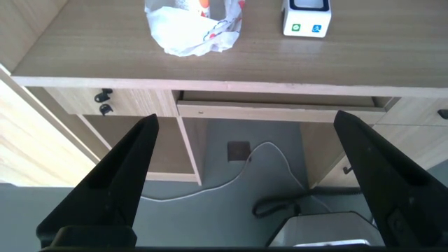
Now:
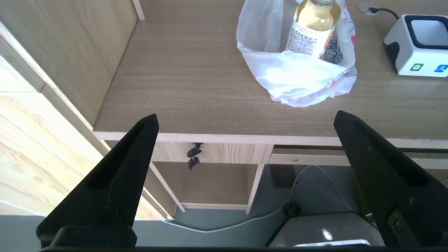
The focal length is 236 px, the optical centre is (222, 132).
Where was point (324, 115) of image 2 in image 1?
[208, 64]
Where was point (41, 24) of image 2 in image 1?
out of view
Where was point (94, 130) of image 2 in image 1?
[11, 75]
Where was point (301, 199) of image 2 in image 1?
[252, 172]
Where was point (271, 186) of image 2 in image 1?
[225, 160]
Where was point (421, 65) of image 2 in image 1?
[299, 25]
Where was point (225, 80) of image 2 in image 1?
[134, 39]
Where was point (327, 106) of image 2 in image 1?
[214, 58]
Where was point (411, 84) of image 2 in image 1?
[293, 42]
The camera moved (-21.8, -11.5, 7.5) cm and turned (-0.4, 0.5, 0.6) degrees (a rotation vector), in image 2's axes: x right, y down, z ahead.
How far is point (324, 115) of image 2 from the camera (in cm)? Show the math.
In image 1: (208, 64)
Lens distortion: small
With the camera's turn undone = (208, 64) rotated by (0.4, -0.5, -0.6) degrees = (205, 62)
Shift in x = 205 - 324 = -119 px
Pixels from centre = 205 - 222 = -17 px
Depth = (focal length * move right - pixels from centre * move ahead) / shift = (236 * (-21.8) - (-17) * 7.5) / (-119) = (-5144.8 - (-127.5)) / (-119) = -5017.3 / (-119) = 42.2 cm
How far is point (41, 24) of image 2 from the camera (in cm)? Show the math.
In image 1: out of view, so can't triangulate
Estimated depth: about 29.6 cm
